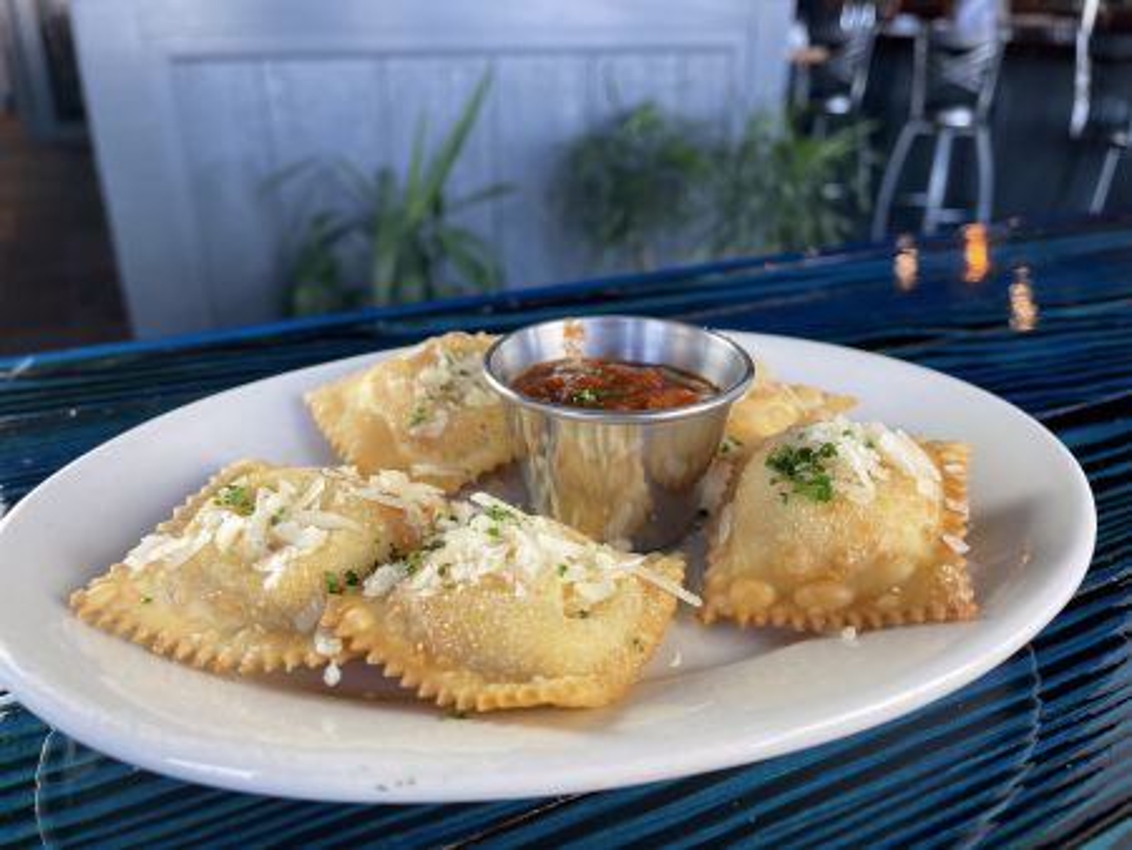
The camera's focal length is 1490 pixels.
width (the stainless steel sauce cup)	5.1 cm.
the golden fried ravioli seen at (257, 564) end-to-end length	7.2 cm.
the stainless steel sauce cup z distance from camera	32.0 cm.
